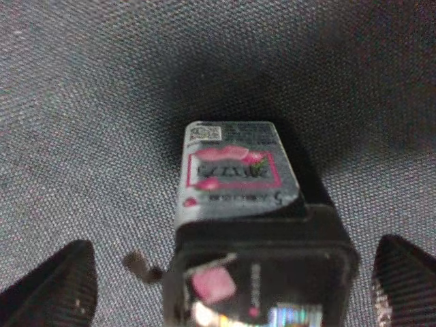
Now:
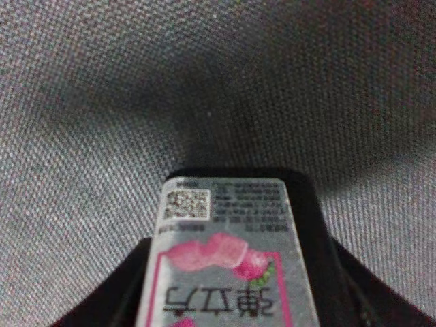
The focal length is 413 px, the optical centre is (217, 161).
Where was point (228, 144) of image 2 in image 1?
[219, 105]
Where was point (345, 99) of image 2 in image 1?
[319, 67]
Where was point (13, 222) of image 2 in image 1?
[32, 168]
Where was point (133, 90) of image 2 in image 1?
[140, 50]
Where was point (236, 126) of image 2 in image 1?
[226, 88]
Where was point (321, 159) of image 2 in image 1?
[300, 123]
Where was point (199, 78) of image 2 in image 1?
[194, 41]
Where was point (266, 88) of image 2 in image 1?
[251, 54]
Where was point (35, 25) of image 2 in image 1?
out of view
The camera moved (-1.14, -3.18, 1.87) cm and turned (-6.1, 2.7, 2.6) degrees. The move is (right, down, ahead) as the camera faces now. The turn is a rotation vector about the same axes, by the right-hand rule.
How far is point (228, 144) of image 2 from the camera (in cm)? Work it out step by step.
Same point in image 1: (219, 105)
Lens distortion: small
With the camera's turn undone = (219, 105) rotated by (6.1, -2.7, -2.6) degrees = (196, 60)
Shift in y = 60 - 144 = -84 px
Pixels from centre = 60 - 161 = -101 px
Depth = (focal length × move down - pixels from centre × move ahead) / shift = (413 × (-3.18) - (-101) × 1.87) / (-84) = (-1313.34 - (-188.87)) / (-84) = -1124.47 / (-84) = 13.4 cm
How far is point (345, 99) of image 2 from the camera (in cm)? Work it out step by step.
Same point in image 1: (319, 67)
Lens distortion: small
With the camera's turn undone = (319, 67) rotated by (6.1, -2.7, -2.6) degrees = (296, 16)
Shift in y = 16 - 99 = -83 px
Pixels from centre = 16 - 161 = -145 px
Depth = (focal length × move down - pixels from centre × move ahead) / shift = (413 × (-3.18) - (-145) × 1.87) / (-83) = (-1313.34 - (-271.15)) / (-83) = -1042.19 / (-83) = 12.6 cm
